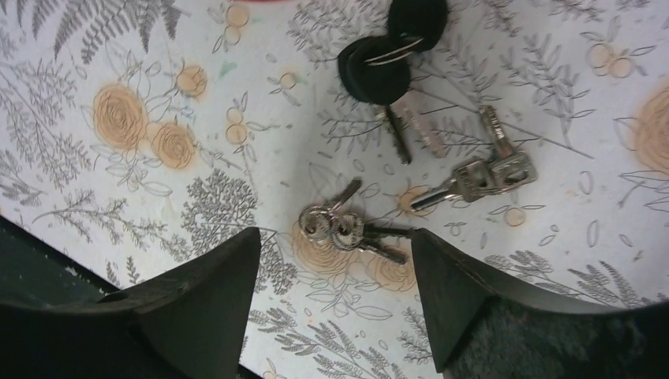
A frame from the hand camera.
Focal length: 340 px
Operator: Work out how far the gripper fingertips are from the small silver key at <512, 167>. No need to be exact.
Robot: 0.09 meters from the fingertips.
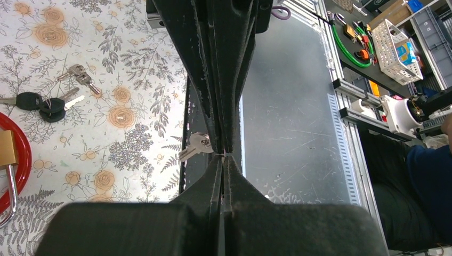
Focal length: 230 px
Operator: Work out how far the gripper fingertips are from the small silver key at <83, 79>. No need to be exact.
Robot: 0.33 meters from the fingertips.
